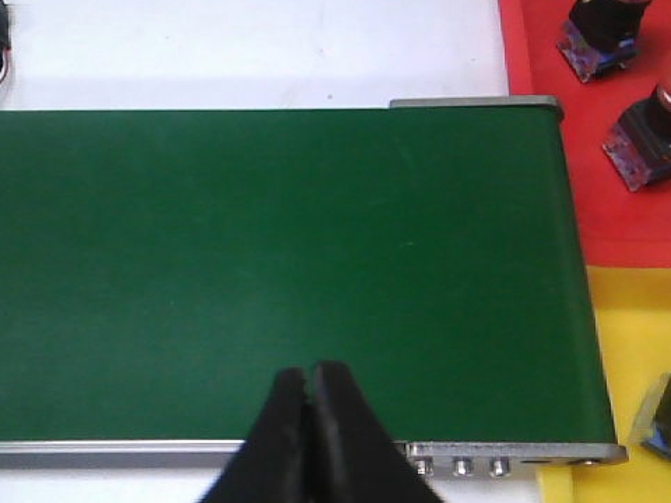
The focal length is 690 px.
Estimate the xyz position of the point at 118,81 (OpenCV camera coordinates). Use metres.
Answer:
(-0.131, -0.102, 0.407)

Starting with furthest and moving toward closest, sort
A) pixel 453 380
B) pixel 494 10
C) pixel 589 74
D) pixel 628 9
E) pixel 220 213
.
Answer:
pixel 494 10 > pixel 589 74 > pixel 628 9 > pixel 220 213 > pixel 453 380

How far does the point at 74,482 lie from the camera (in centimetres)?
31.6

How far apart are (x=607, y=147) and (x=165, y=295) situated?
0.251m

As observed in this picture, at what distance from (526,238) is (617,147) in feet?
0.384

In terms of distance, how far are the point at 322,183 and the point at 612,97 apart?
20.3 cm

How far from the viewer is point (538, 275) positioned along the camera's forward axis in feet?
0.943

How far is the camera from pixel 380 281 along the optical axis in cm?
28.5

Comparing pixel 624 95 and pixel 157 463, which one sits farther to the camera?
pixel 624 95

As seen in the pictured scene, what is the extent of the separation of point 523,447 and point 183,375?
13.0cm

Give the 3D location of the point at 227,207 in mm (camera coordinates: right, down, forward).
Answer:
(-47, -19, 297)

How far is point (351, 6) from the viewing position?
433 mm

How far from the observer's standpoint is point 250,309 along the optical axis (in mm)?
278

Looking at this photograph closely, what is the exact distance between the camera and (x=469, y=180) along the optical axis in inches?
12.00

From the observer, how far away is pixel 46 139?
31.0cm

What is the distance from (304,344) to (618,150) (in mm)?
212

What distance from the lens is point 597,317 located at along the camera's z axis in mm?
350

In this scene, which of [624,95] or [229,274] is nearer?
[229,274]

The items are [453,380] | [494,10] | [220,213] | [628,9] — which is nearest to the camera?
[453,380]

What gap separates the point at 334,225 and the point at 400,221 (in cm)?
2.8

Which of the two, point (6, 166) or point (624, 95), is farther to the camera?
point (624, 95)

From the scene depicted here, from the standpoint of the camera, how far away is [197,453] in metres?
0.261

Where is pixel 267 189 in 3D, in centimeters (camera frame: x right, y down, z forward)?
(-3.0, -2.7, 30.1)
